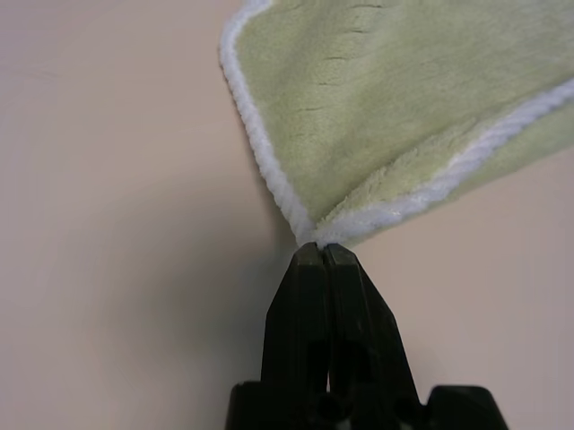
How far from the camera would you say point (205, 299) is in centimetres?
17.7

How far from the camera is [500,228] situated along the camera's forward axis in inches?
7.57

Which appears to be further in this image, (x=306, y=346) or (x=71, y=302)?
(x=71, y=302)

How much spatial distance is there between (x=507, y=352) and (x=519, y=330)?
0.014 meters

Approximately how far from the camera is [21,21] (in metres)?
0.226

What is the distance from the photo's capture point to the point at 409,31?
7.07 inches

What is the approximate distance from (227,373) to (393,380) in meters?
0.119

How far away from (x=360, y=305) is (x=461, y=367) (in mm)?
123

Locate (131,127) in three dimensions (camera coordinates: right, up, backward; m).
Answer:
(-0.090, 0.052, -0.205)

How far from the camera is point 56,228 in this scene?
0.186m

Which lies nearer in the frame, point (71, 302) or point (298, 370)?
point (298, 370)

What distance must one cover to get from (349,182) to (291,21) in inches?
3.72

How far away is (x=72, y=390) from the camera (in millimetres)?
164

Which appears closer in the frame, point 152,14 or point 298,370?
point 298,370

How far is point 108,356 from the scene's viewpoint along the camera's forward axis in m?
0.169

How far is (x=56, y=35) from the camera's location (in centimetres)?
22.3

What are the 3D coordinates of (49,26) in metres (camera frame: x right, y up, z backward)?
(-0.151, 0.122, -0.225)

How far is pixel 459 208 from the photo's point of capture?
19.5 centimetres

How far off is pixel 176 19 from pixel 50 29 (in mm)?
80

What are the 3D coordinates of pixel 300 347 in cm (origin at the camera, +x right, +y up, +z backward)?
(0.3, -2.7, -7.2)

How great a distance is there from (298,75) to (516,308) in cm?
16.2
